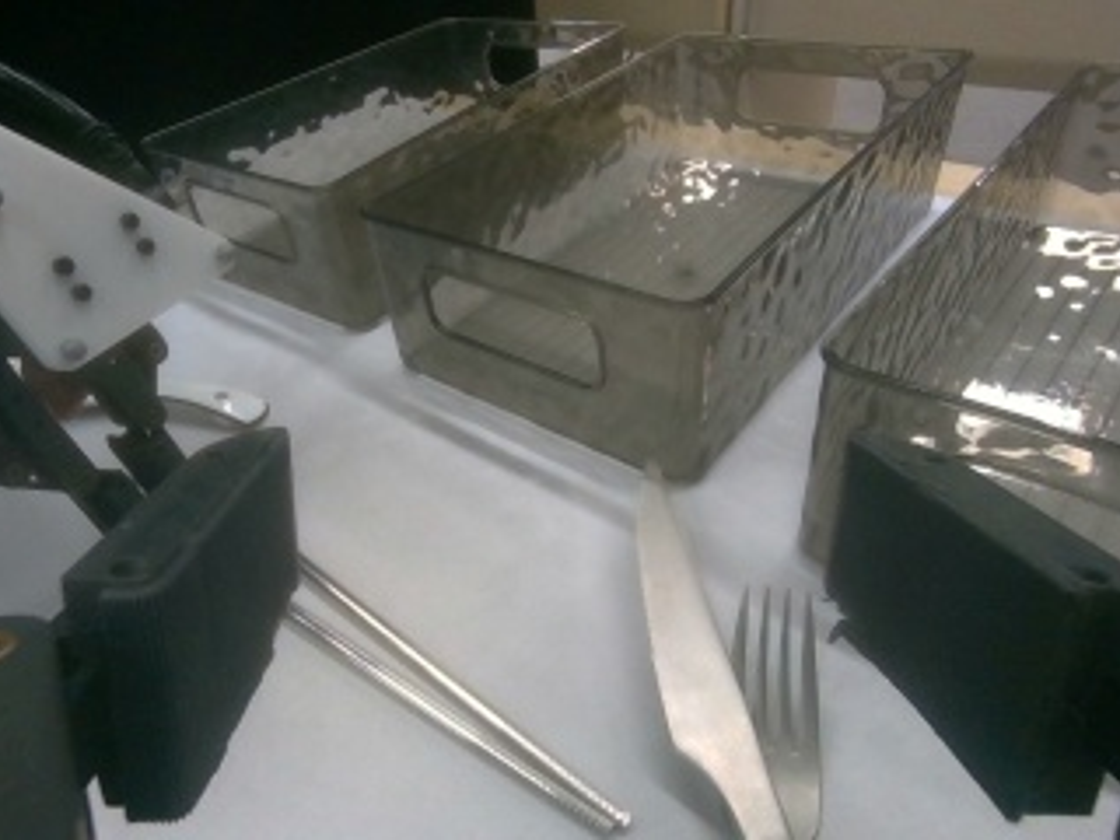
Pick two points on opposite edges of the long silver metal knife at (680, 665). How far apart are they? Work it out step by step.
Actual size ≈ 1.9 cm
Opposite edges: (655, 674), (721, 651)
Size in the image = √((721 − 655)² + (674 − 651)²) = 70 px
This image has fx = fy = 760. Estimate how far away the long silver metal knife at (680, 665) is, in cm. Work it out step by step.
Distance = focal length × actual size / size in the image = 760 × 1.9 / 70 = 20.6 cm
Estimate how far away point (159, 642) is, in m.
0.06
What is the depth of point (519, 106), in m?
0.41
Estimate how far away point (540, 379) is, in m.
0.28
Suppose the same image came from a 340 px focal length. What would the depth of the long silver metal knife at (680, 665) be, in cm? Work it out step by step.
Distance = focal length × actual size / size in the image = 340 × 1.9 / 70 = 9.2 cm
